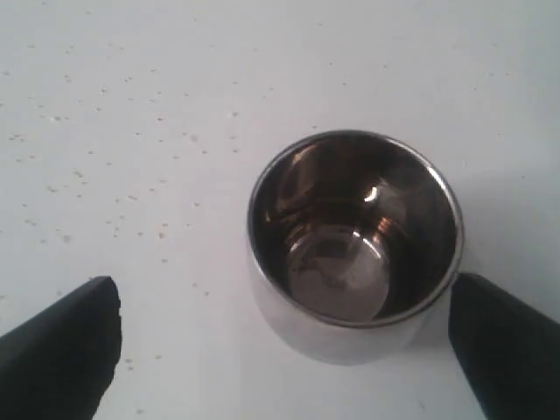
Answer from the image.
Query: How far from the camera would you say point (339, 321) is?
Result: 5.3 inches
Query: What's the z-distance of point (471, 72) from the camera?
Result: 10.3 inches
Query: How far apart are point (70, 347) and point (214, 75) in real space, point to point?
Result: 8.0 inches
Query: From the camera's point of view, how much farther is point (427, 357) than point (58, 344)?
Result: 4.3 inches
